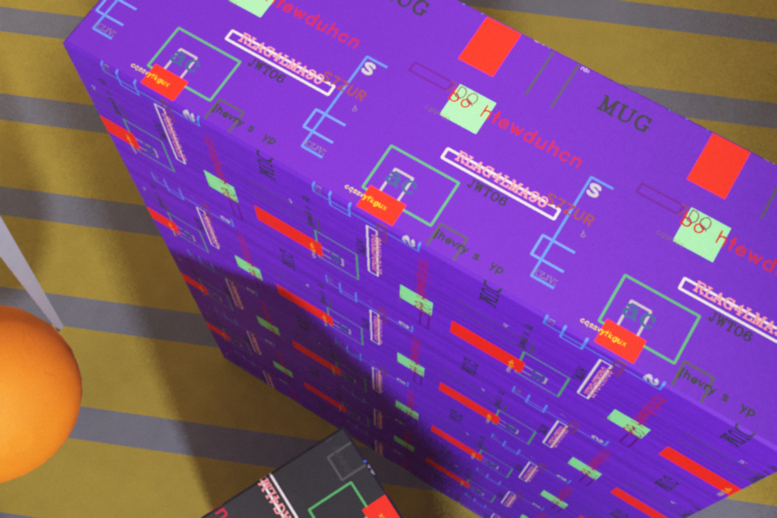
Measured from the camera, the closer of point (650, 252) and point (45, 310) is point (650, 252).
Point (727, 380) sits 8.8 inches from the camera.
Along the camera's viewing axis, point (79, 341) is 20.2 inches out.
Point (573, 467) lies at a distance from point (650, 252) of about 4.2 inches.
